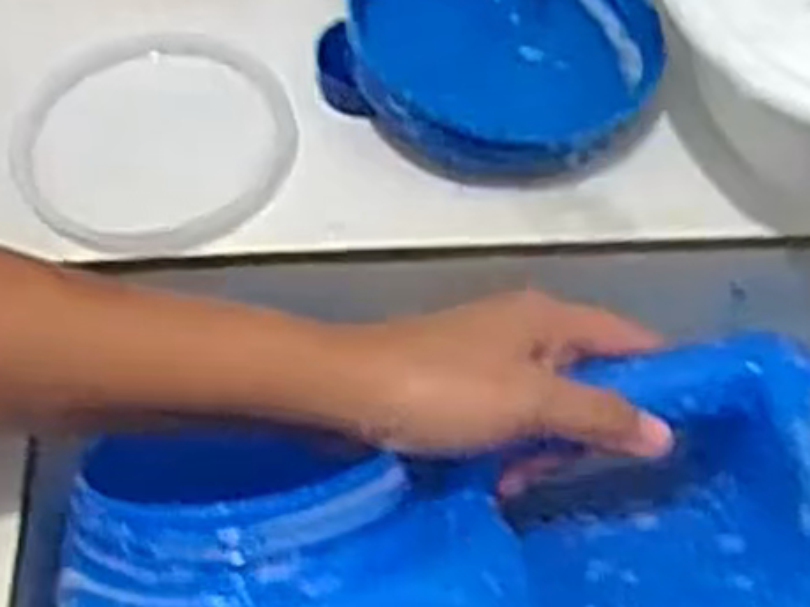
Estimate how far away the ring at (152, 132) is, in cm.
55.9
